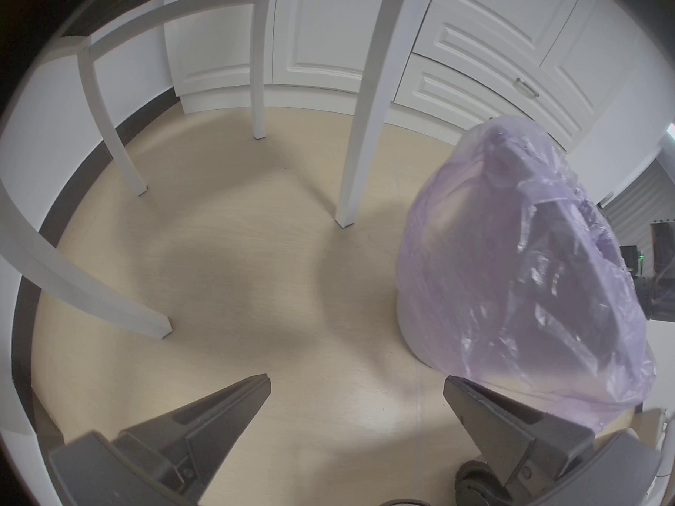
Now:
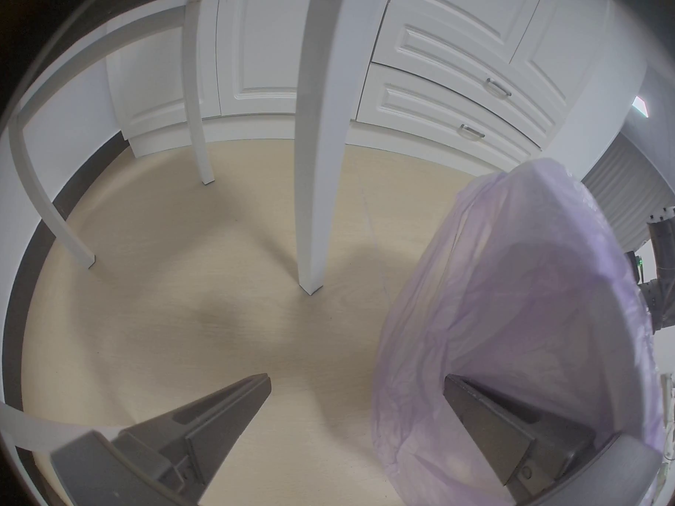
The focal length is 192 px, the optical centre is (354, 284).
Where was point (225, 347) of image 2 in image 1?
[267, 256]
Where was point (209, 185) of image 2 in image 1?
[260, 140]
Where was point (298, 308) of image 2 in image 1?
[332, 236]
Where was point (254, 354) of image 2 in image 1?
[292, 263]
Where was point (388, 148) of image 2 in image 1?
[420, 130]
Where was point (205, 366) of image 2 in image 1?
[247, 268]
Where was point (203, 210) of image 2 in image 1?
[255, 158]
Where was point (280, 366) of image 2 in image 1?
[312, 275]
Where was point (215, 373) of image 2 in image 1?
[255, 275]
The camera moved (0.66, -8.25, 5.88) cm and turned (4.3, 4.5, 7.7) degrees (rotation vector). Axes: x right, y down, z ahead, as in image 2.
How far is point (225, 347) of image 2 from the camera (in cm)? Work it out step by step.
Same point in image 1: (267, 256)
Lens distortion: too large to triangulate
Estimated depth ~ 20.6 cm
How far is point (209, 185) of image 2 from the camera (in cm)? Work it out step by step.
Same point in image 1: (260, 140)
Lens distortion: too large to triangulate
Estimated depth ~ 33.9 cm
